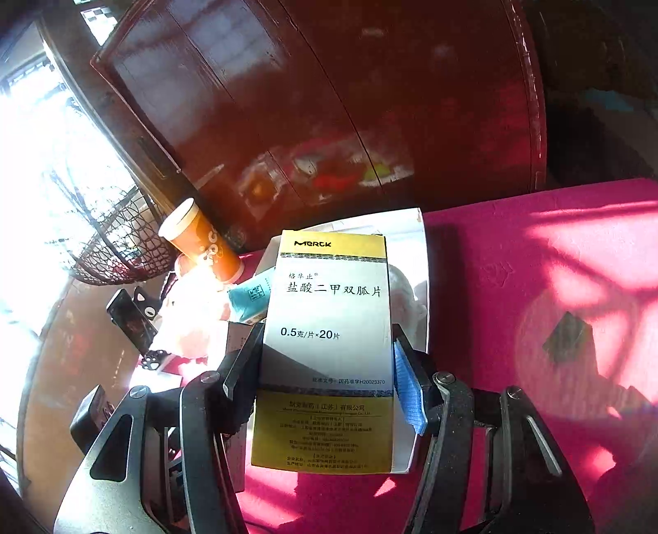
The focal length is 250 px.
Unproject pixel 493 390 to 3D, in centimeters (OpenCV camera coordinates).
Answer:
(15.7, 11.4, 17.9)

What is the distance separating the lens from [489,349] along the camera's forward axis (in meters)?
0.204

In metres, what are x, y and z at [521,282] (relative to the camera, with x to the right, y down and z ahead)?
(0.220, 0.016, 0.223)

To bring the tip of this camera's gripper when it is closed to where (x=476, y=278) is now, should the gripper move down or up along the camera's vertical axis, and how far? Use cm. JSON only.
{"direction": "up", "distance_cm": 2.5}

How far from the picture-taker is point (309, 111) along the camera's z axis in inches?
10.61

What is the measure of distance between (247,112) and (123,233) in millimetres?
705

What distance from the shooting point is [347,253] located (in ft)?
0.426

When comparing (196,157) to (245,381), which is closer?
(245,381)

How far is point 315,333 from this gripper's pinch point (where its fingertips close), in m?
0.023

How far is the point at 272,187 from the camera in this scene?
37.4 cm

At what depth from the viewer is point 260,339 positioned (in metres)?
0.108

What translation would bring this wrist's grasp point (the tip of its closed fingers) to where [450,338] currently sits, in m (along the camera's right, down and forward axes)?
(0.128, 0.037, 0.104)

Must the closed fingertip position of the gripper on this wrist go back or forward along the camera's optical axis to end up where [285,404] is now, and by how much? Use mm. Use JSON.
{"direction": "back", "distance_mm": 36}

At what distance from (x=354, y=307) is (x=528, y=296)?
0.228 meters

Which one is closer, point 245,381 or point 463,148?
point 245,381

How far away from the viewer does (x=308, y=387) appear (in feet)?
0.318

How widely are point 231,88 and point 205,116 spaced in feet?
0.202

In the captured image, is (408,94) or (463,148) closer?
(408,94)

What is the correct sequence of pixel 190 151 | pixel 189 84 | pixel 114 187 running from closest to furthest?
pixel 189 84, pixel 190 151, pixel 114 187

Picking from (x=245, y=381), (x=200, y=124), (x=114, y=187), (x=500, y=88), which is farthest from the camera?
(x=114, y=187)

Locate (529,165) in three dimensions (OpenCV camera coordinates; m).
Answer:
(0.285, -0.144, 0.246)

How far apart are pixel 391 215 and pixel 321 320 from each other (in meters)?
0.257

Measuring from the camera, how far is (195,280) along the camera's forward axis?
0.391m

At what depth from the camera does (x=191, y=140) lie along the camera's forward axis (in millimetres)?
315

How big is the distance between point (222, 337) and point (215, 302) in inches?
6.35

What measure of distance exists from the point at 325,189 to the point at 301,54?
0.657ft

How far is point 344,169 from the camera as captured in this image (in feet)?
1.086
